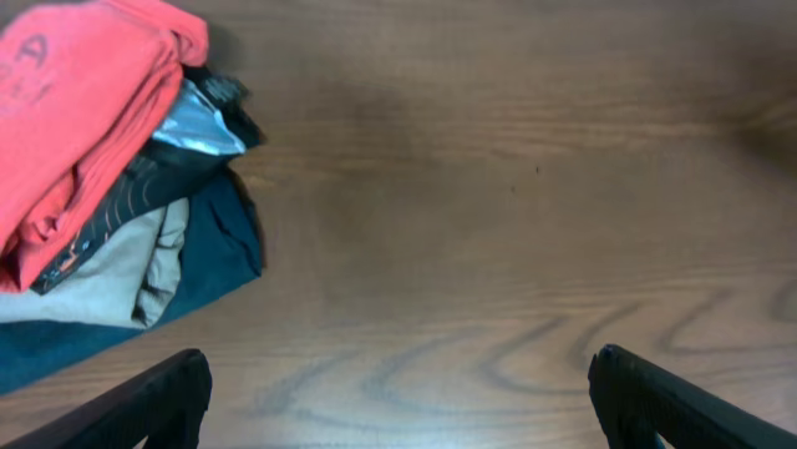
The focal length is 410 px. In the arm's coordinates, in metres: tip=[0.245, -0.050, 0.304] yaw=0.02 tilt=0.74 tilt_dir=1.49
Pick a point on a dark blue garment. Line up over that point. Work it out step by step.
Dark blue garment: pixel (42, 344)
Spot straight below the gripper: (371, 346)
Gap right in the picture ≈ -0.278 m
Gap up in the picture ≈ 0.001 m
Picture right, in the arm's axes = (cos(yaw), sin(yaw)) = (cos(0.02), sin(0.02)) = (1.000, 0.020)
Picture up, in the arm's axes = (-sin(yaw), cos(yaw)) = (-0.020, 1.000)
Move = gap right · picture right + gap up · picture up = -0.278 · (1.000, 0.020) + 0.001 · (-0.020, 1.000) = (-0.278, -0.005) m
New position = tip + move = (0.245, -0.050) + (-0.278, -0.005) = (-0.033, -0.055) m
Distance to move = √((-0.278)² + (-0.005)²) = 0.278 m
Lined up already (within 0.02 m)? 0.278 ≥ 0.02, so no
